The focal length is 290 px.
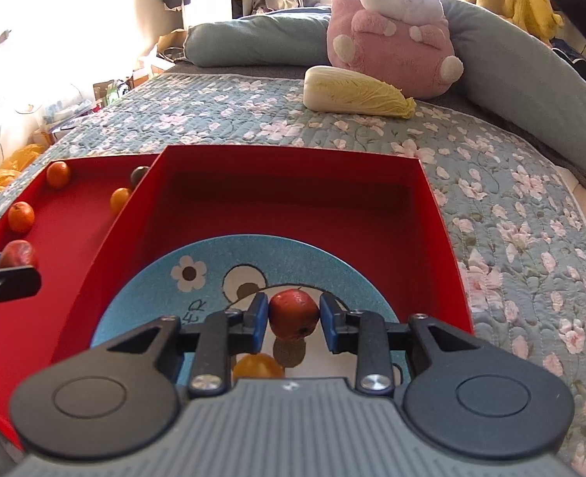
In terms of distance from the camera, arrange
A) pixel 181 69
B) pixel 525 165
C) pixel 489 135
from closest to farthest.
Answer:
pixel 525 165 → pixel 489 135 → pixel 181 69

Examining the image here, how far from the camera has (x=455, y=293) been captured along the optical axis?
0.501 ft

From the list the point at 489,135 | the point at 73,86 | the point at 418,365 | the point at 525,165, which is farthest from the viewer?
the point at 73,86

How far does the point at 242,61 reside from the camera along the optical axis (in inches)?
26.28

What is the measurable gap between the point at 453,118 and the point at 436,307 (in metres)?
0.48

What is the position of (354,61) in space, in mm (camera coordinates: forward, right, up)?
(502, 125, 360)

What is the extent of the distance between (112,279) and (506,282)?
1.108 feet

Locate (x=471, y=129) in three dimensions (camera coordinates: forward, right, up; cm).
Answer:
(44.6, 34.0, 20.5)

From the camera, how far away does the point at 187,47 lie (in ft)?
2.19

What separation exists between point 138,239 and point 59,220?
17.0 cm

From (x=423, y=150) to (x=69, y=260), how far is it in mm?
467

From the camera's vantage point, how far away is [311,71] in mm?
435

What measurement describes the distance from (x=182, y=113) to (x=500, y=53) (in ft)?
2.38

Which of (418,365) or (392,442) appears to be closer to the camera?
(392,442)

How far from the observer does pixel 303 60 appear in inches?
25.66

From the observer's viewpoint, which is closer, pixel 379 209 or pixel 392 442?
pixel 392 442

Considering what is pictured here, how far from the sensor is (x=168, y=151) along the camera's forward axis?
0.24 m

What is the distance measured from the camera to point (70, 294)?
203 millimetres

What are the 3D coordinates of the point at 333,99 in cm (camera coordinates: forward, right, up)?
(43.7, 6.7, 23.0)

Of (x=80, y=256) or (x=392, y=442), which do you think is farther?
(x=80, y=256)

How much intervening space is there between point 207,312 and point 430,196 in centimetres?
18.7

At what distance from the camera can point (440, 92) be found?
51.7 cm

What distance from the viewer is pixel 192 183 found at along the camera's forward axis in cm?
26.7
